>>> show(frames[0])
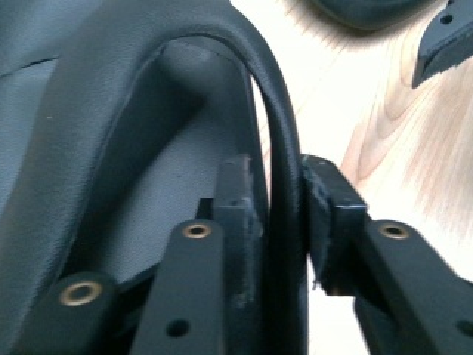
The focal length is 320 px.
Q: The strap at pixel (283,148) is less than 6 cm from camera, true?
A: no
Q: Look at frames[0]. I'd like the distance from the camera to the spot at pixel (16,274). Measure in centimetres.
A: I'd estimate 6.3 cm.
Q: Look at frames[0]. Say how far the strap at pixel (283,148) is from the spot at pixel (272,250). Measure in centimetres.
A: 3.0 cm
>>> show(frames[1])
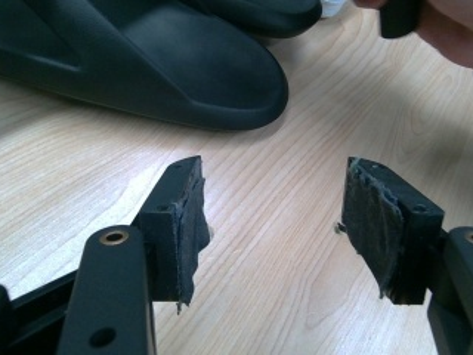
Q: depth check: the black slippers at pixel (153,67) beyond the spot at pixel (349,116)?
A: no
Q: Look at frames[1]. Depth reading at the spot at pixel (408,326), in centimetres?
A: That's 19.6 cm.
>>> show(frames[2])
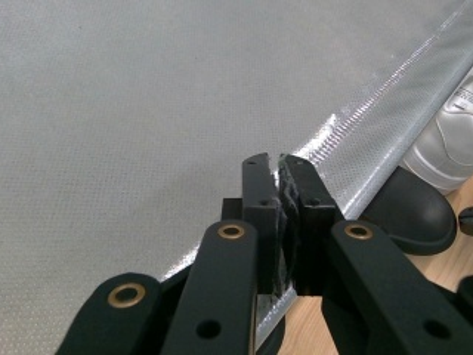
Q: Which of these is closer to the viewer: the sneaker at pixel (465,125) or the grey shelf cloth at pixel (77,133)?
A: That would be the grey shelf cloth.
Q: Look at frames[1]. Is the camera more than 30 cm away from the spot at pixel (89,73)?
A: no
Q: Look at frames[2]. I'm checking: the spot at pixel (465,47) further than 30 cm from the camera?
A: no
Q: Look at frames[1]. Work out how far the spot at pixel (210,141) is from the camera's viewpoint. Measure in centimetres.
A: The spot at pixel (210,141) sits about 21.9 cm away.
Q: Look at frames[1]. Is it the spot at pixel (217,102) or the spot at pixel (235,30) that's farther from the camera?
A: The spot at pixel (235,30) is further away.
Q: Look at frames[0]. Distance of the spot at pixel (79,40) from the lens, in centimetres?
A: Roughly 7.3 cm.
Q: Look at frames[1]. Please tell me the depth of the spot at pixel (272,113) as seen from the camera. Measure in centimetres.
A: 22.2 cm.
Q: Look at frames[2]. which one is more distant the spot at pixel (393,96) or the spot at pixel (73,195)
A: The farther one is the spot at pixel (393,96).
